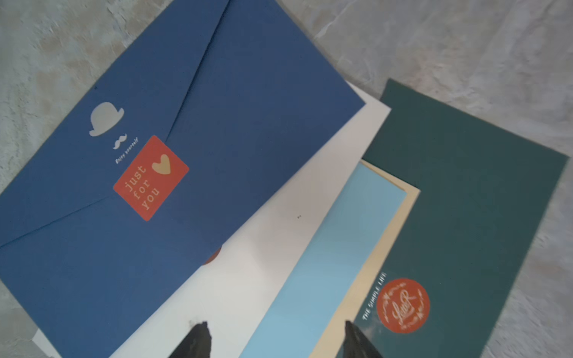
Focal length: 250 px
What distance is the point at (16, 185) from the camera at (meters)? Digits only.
0.144
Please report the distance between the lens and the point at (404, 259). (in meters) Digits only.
0.146
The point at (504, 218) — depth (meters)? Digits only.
0.147
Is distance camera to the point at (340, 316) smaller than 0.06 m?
No
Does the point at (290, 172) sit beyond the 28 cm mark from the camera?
No
